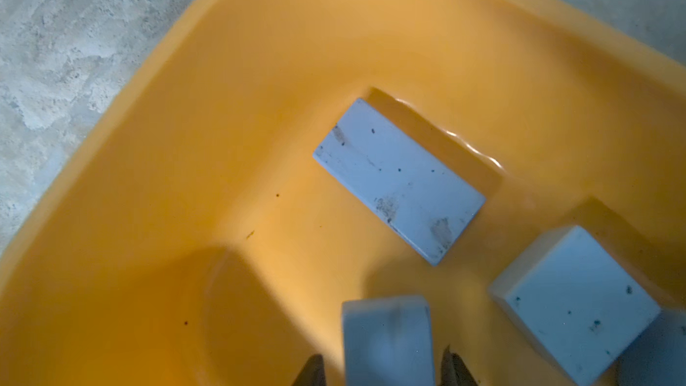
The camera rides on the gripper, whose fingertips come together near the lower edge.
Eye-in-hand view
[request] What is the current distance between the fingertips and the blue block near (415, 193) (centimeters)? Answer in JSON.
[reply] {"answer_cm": 5.3}
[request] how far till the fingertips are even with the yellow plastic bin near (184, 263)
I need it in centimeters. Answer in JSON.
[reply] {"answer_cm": 4.2}
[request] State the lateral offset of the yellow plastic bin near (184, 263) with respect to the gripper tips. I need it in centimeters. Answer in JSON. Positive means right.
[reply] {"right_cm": -7.8}
